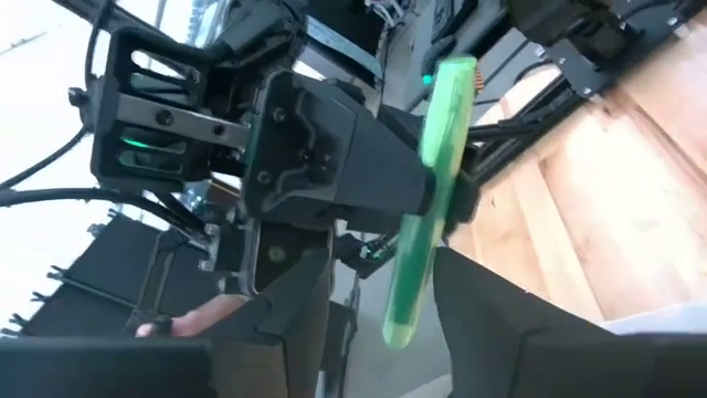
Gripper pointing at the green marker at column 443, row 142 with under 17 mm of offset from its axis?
no
